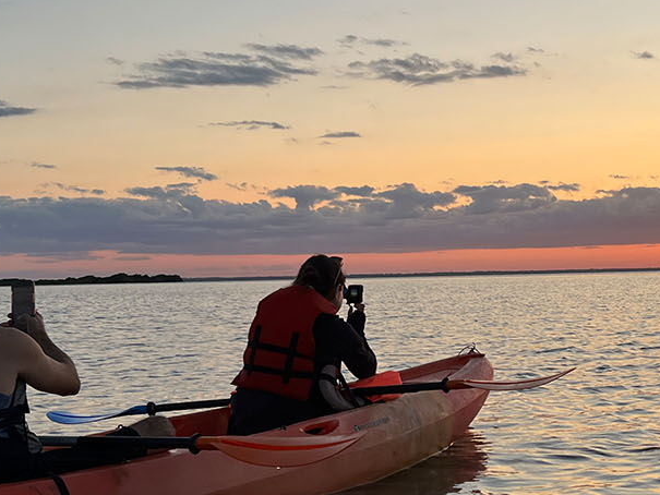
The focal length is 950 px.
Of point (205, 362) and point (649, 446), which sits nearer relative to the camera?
point (649, 446)

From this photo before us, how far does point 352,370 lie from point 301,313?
945 millimetres

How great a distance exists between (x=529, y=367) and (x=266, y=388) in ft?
42.4

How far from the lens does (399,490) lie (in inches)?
399

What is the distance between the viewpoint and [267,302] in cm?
930

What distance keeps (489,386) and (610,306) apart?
5099 centimetres

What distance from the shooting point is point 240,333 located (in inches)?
1575

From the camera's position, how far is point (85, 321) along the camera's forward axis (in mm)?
56633

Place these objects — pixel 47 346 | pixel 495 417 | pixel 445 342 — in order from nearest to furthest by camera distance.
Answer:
pixel 47 346, pixel 495 417, pixel 445 342

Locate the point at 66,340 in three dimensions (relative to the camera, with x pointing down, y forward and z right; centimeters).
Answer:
(351, 3720, -980)

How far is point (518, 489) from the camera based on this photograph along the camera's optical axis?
382 inches

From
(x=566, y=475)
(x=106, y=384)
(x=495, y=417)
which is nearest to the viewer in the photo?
(x=566, y=475)

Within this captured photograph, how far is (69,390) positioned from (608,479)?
19.1ft

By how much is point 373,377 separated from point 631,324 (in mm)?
30999

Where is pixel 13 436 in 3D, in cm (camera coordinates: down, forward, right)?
(134, 704, -221)

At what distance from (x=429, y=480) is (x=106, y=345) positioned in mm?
24728

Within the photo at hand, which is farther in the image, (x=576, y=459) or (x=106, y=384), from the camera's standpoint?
(x=106, y=384)

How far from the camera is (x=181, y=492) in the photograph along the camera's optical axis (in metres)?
8.17

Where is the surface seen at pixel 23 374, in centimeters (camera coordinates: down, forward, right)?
(84, 661, -201)

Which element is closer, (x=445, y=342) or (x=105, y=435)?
(x=105, y=435)

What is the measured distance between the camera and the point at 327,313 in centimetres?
910

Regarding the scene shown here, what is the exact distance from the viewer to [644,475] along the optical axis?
9.80m

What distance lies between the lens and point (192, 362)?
25.4 metres
